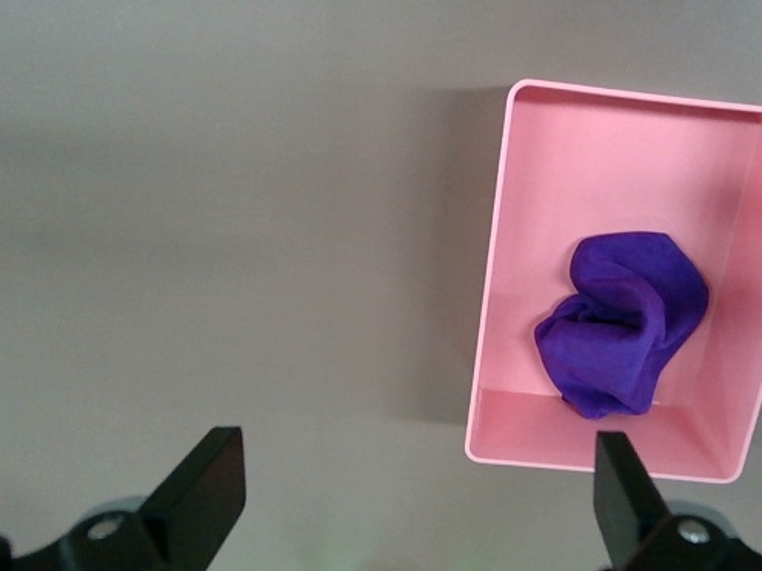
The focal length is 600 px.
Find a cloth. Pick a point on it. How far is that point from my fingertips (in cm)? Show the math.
Where the fingertips would meet: pixel (426, 444), depth ≈ 16.4 cm
Cloth: pixel (622, 325), depth ≈ 54.1 cm
Ahead = object depth − fingertip depth = 54.1 − 16.4 = 37.7 cm
Right of the fingertips ≈ 15.3 cm
Down from the fingertips ≈ 3.0 cm
Straight-line distance = √(ahead² + right² + down²) = √(37.7² + 15.3² + 3.0²) = 40.8 cm
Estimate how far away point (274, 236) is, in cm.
55.8
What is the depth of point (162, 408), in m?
0.616
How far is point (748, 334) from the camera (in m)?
0.518
